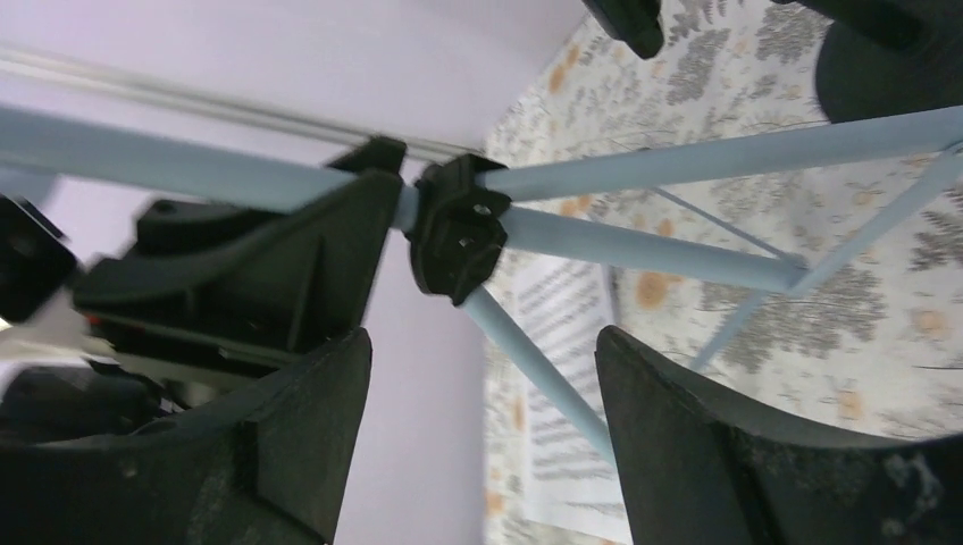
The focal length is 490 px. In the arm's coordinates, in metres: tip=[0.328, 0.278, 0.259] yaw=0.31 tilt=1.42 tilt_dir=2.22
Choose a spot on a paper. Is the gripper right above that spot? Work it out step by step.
Paper: at (563, 286)
Spot straight below the gripper: (949, 376)
Offset right in the image ≈ -0.341 m
Offset up in the image ≈ 0.146 m
Image right, in the arm's axes = (cos(yaw), sin(yaw)) = (cos(0.31), sin(0.31)) = (0.952, 0.305)
Image up, in the arm's axes = (-sin(yaw), cos(yaw)) = (-0.305, 0.952)
Move = offset right × image right + offset up × image up = -0.341 × (0.952, 0.305) + 0.146 × (-0.305, 0.952) = (-0.369, 0.035) m
New position = tip + move = (0.328, 0.278) + (-0.369, 0.035) = (-0.041, 0.313) m
Distance to move = √((-0.369)² + 0.035²) = 0.371 m
Lined up (within 0.02 m)? 0.371 ≥ 0.02, so no
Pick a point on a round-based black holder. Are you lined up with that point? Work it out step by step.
Round-based black holder: at (890, 56)
Spot straight below the gripper: (949, 376)
Offset right in the image ≈ 0.025 m, after correcting for the viewing angle (in raw pixels, the point is left of the landing spot)
Offset up in the image ≈ 0.173 m
Image right, in the arm's axes = (cos(yaw), sin(yaw)) = (cos(0.31), sin(0.31)) = (0.952, 0.305)
Image up, in the arm's axes = (-sin(yaw), cos(yaw)) = (-0.305, 0.952)
Move = offset right × image right + offset up × image up = 0.025 × (0.952, 0.305) + 0.173 × (-0.305, 0.952) = (-0.029, 0.172) m
New position = tip + move = (0.328, 0.278) + (-0.029, 0.172) = (0.299, 0.450) m
Distance to move = √((-0.029)² + 0.172²) = 0.174 m
Lined up (within 0.02 m)? 0.174 ≥ 0.02, so no
